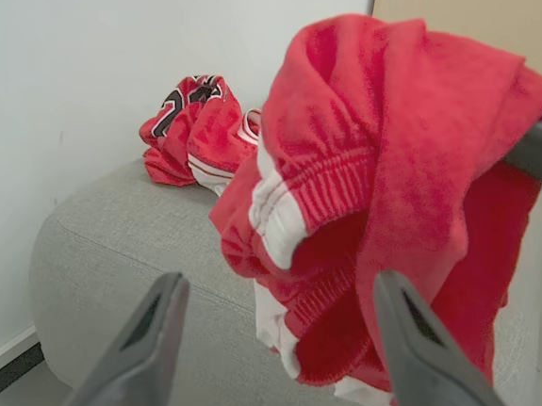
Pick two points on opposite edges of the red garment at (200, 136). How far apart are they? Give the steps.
Real size ≈ 13.2 cm
Edges: (161, 183), (234, 97)
Size in pixels = √((234 - 161)² + (183 - 97)²) = 113 px
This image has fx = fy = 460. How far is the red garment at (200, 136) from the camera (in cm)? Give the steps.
Depth = focal length · real size / size in pixels = 460 · 13.2 / 113 = 53.7 cm
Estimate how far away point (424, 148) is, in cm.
12.8
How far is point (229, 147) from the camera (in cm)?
48.8
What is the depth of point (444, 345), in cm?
8.3
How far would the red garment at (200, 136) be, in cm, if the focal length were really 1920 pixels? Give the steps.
Depth = focal length · real size / size in pixels = 1920 · 13.2 / 113 = 224.3 cm
